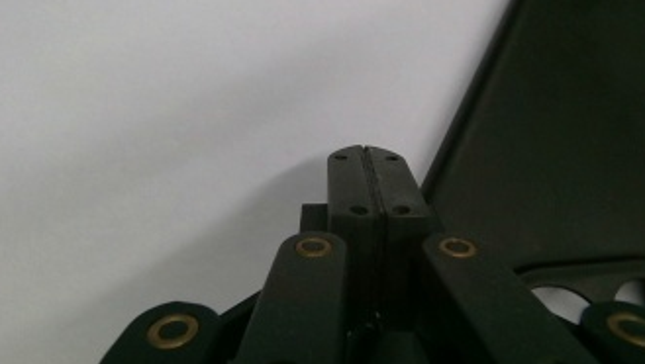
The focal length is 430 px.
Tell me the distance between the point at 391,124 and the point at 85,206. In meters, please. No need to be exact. My estimate is 0.08 meters.
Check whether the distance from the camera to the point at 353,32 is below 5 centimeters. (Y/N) N
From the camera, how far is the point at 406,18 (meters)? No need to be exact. 0.13 meters.
